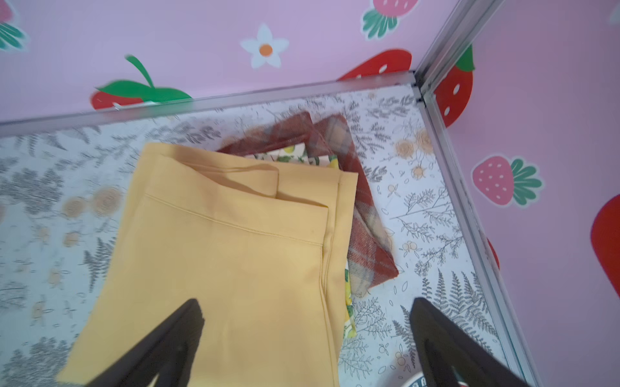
What is the depth gap between the gripper fingertips and the plaid skirt at (365,241), along the approach direction only? Reply in plain English. Answer: Depth-wise, along the approach, the plaid skirt at (365,241) lies in front of the fingers by 14.7 centimetres.
gripper pushed 6.1 centimetres where it points... still short of the mustard skirt at (235,251)? Return a boolean. Answer: true
How far must the arm move sideways so the gripper is aligned with the mustard skirt at (235,251)? Reply in plain English. Answer: The off-center distance of the mustard skirt at (235,251) from the gripper centerline is 7.1 centimetres to the left.
Relative to the hand, does the lemon-print skirt at (349,311) fall on the left or right? Reply in plain English. Answer: For alignment with the lemon-print skirt at (349,311), the direction of travel is right.
Give me the side offset to the plaid skirt at (365,241), measured from the fingertips. Reply in plain English. Answer: The off-center distance of the plaid skirt at (365,241) from the gripper centerline is 7.5 centimetres to the right.
Depth to the lemon-print skirt at (349,311), please. Reply in plain English. Answer: The lemon-print skirt at (349,311) lies at roughly 23.6 centimetres from the camera.
